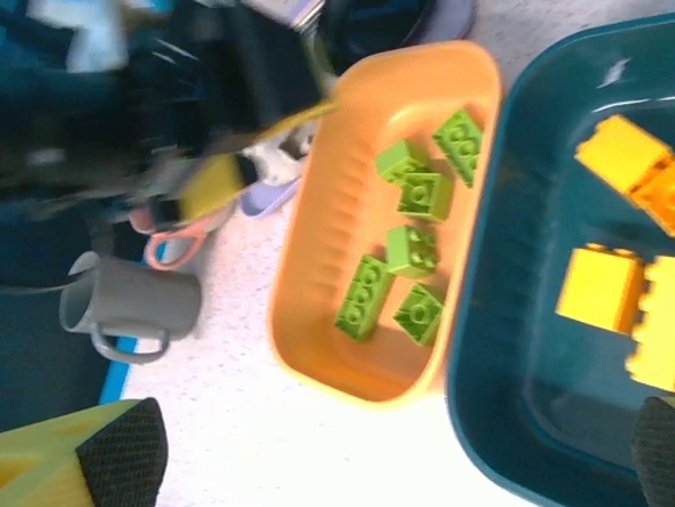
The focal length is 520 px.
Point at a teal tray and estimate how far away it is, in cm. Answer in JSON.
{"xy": [544, 399], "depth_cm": 30.9}
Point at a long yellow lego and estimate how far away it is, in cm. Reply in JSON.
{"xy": [669, 336], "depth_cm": 24.9}
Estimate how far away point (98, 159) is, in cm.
21.6
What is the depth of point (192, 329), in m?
0.571
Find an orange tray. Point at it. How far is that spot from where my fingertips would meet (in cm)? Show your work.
Where the fingertips would meet: pixel (399, 425), depth ≈ 9.3 cm
Orange tray: pixel (396, 96), depth ≈ 42.6 cm
Ahead = object depth - fingertip depth = 42.6 - 9.3 = 33.3 cm
Right of the fingertips ≈ 0.3 cm
Down from the fingertips ≈ -14.5 cm
Distance = √(ahead² + right² + down²) = √(33.3² + 0.3² + (-14.5)²) = 36.3 cm
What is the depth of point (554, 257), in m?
0.327
